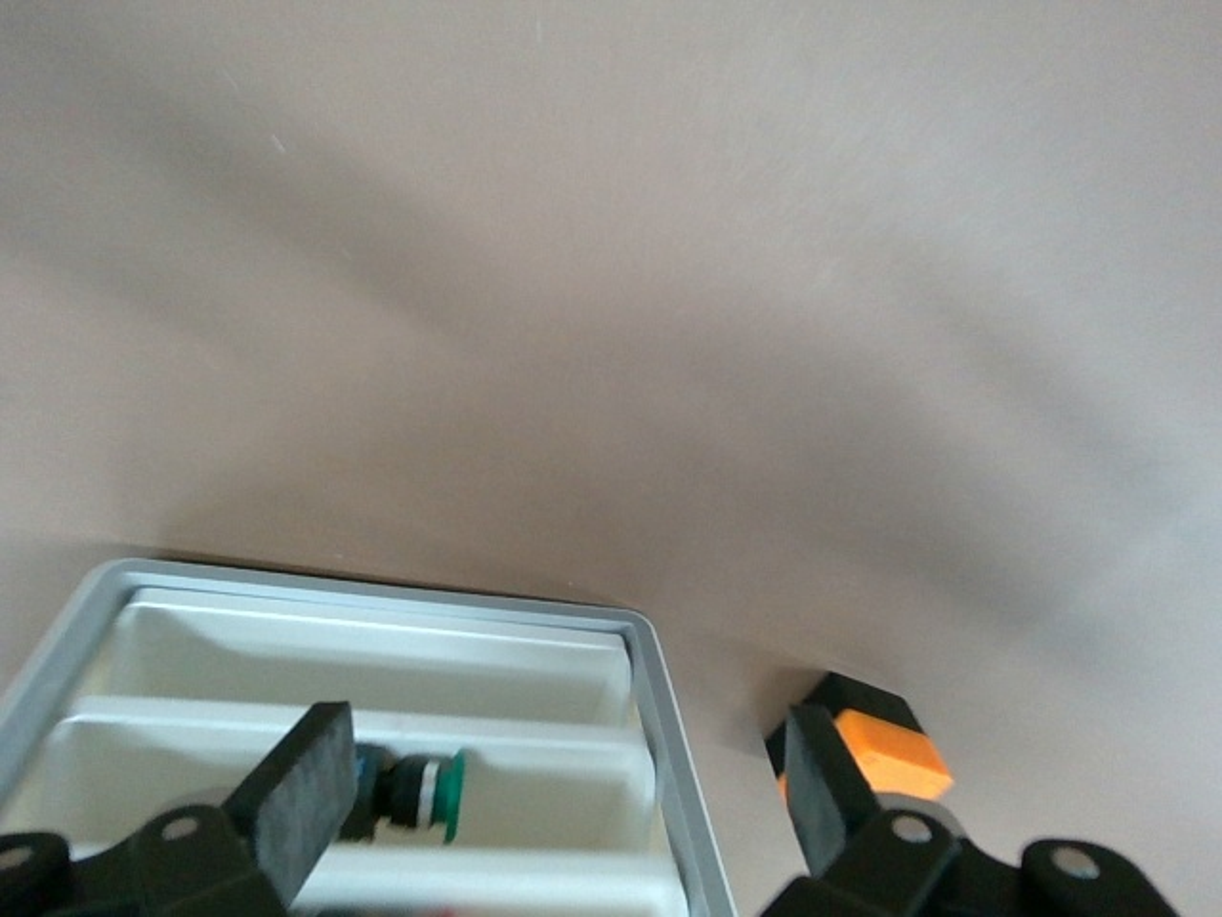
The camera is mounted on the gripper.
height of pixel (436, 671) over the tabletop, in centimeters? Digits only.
2.7
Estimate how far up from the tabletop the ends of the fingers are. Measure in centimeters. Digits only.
21.5
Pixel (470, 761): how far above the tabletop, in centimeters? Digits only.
9.8
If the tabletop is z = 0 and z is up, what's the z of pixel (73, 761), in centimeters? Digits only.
11.1
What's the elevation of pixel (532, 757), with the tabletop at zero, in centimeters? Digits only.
9.5
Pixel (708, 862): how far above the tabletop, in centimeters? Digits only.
15.3
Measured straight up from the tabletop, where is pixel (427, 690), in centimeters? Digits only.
2.8
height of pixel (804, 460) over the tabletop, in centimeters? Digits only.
0.0
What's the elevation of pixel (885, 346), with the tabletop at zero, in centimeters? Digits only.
0.0
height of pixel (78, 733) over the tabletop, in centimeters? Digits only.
10.5
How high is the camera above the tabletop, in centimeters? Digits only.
32.3
